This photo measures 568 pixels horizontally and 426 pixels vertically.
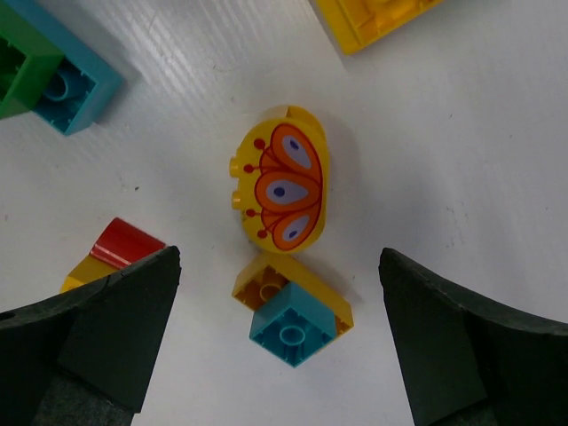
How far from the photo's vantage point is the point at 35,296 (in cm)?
22.3

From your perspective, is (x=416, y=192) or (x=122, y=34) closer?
(x=122, y=34)

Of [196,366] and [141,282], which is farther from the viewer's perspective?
[196,366]

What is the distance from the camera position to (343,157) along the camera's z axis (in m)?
0.174

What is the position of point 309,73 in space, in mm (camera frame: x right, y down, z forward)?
(8, -63, 158)

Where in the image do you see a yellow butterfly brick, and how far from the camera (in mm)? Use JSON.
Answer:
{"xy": [284, 183], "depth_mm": 147}

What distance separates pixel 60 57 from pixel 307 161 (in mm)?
105

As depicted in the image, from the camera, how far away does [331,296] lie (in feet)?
0.655

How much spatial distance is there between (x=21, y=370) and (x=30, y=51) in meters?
0.112

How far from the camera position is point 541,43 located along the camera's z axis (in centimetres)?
14.8

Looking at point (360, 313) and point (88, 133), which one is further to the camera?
point (360, 313)

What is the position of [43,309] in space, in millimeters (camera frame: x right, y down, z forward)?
(-58, 23, 81)

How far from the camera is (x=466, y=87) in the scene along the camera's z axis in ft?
0.516

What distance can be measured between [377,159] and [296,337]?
9.9cm

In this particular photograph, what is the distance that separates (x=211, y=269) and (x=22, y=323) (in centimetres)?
14.0

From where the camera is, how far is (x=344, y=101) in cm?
16.2

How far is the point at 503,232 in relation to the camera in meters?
0.189

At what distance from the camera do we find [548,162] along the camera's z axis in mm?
171
